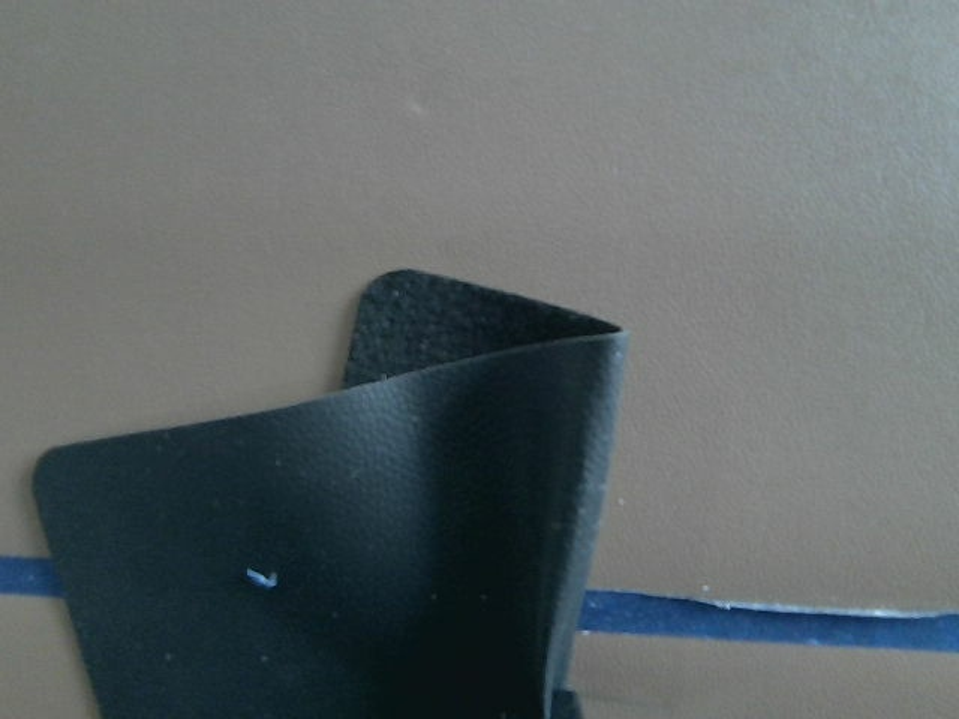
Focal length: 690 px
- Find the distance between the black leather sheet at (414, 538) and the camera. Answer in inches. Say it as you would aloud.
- Six inches
